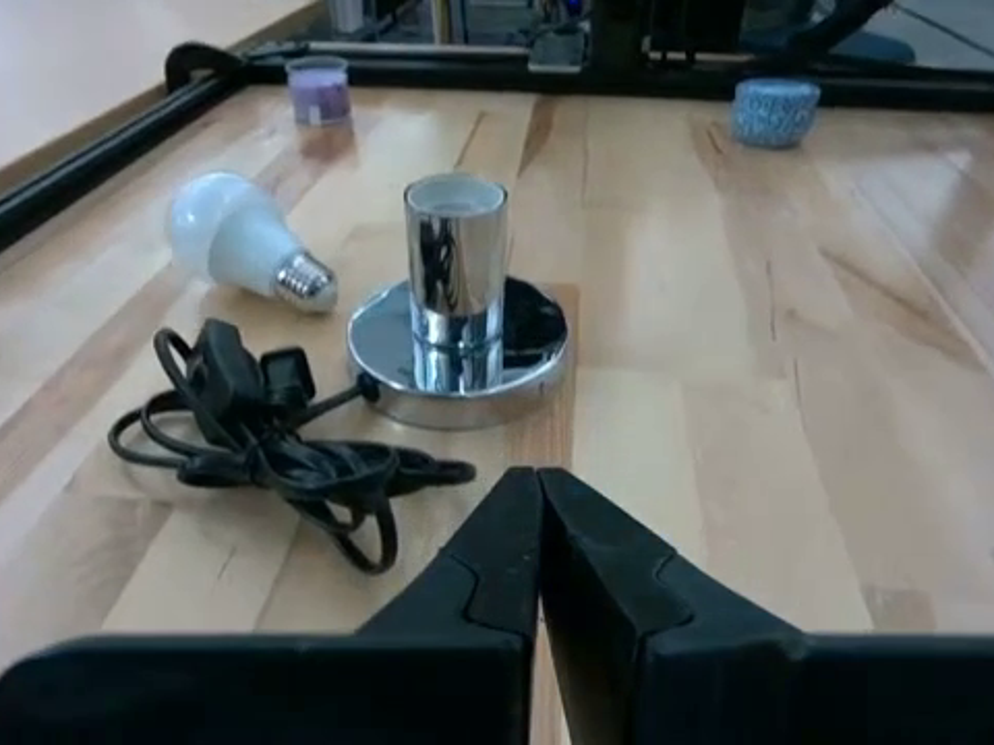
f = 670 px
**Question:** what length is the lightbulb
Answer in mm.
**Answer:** 74 mm

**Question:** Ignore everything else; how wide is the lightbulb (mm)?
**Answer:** 45 mm

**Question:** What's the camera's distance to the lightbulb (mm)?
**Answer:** 316 mm

